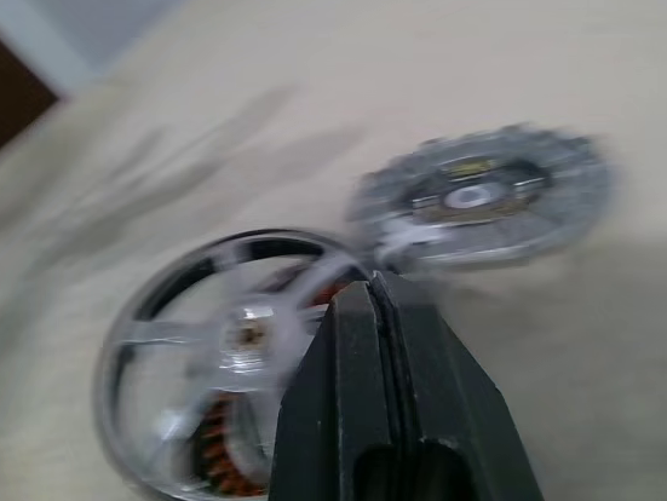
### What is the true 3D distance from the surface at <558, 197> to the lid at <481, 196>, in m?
Roughly 0.028 meters.

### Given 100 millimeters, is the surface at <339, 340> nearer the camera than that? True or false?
True.

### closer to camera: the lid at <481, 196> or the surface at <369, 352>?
The surface at <369, 352>.

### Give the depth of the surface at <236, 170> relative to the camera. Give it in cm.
Roughly 30.2 centimeters.

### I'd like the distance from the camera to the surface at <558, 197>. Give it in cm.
Roughly 15.4 centimeters.

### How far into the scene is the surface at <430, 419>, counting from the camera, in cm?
Roughly 6.0 centimeters.

